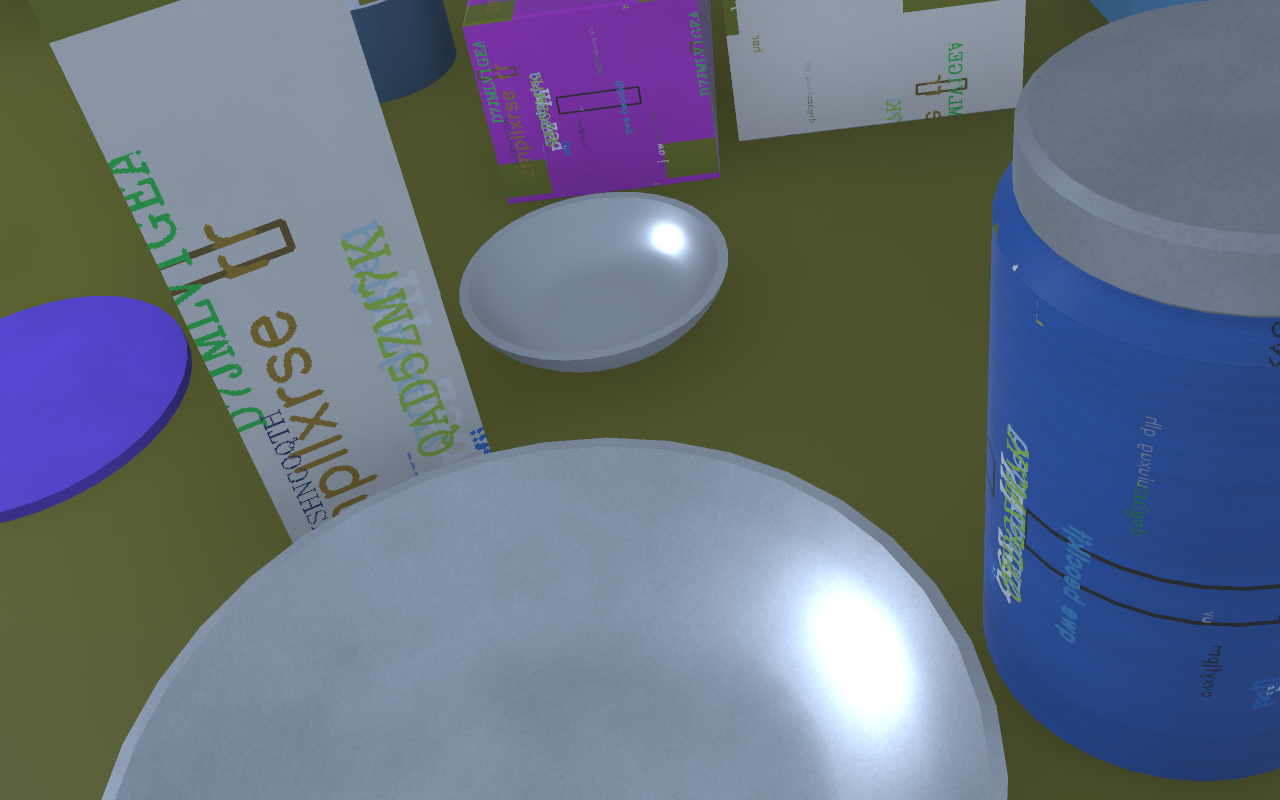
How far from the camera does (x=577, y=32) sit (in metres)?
0.428

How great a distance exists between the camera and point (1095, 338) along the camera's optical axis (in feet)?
0.689

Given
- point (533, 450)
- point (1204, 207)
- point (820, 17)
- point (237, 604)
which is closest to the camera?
point (1204, 207)

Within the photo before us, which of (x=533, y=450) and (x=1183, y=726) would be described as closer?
(x=1183, y=726)

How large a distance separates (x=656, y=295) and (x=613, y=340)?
23 millimetres

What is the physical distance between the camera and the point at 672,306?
1.345ft

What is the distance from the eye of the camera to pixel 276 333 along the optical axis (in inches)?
12.51

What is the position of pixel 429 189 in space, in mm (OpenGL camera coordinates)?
(-75, 75, -488)

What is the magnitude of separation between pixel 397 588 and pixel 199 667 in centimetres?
4.9

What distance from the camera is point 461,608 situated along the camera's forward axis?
327 millimetres

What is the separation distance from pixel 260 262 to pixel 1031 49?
31.1cm

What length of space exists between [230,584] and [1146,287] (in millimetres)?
250

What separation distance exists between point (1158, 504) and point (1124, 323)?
0.035 meters

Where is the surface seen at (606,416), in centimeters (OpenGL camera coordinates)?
(-0.9, -0.5, -38.5)

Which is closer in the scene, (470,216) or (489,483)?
(489,483)

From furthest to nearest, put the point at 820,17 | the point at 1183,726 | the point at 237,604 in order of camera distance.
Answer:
the point at 820,17
the point at 237,604
the point at 1183,726

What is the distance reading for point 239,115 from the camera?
0.284m

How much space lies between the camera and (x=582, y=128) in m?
0.451

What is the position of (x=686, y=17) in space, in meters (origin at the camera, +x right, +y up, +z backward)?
(0.014, 0.119, -0.424)

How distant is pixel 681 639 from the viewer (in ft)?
1.037

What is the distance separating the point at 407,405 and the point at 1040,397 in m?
0.172

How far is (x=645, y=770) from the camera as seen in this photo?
29.4 centimetres
